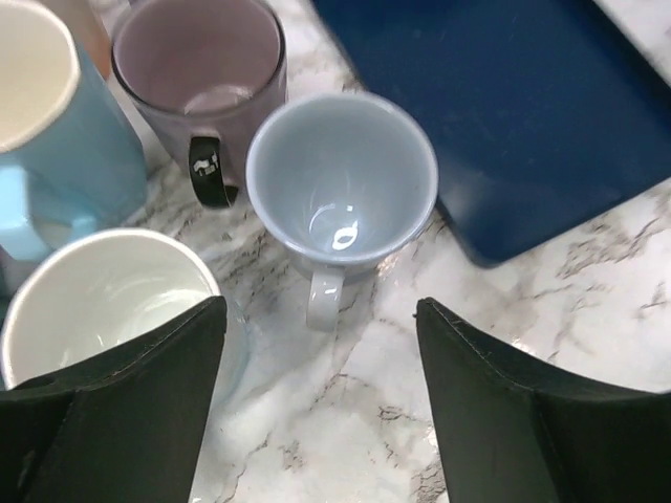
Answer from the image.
The dark purple-grey mug @ (199, 65) is, relative to the gripper in this image, on the left.
The side of the image the light-blue glazed ceramic mug @ (343, 167) must move toward to reach the dark purple-grey mug @ (199, 65) is the left.
Looking at the image, the dark purple-grey mug @ (199, 65) is positioned relative to the light-blue glazed ceramic mug @ (343, 167) in this vertical direction: up.
